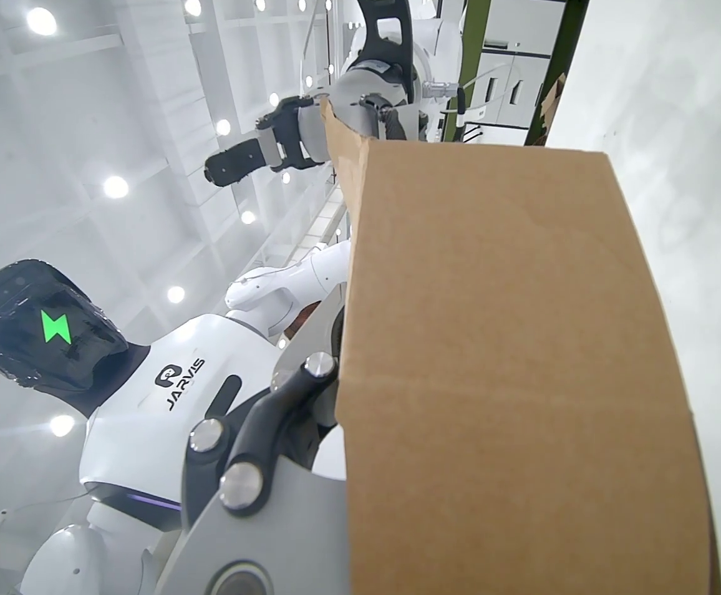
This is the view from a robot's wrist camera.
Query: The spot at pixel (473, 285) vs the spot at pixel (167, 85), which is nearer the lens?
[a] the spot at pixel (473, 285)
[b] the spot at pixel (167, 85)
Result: a
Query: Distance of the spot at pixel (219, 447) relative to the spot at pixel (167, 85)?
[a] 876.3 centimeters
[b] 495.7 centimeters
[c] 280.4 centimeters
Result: b
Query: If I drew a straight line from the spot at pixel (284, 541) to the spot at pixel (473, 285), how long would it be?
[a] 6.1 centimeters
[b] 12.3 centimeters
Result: a
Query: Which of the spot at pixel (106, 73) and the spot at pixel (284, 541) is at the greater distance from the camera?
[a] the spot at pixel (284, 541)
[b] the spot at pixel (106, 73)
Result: b
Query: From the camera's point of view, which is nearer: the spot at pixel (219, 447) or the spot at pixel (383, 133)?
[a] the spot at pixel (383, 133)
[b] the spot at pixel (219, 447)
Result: b
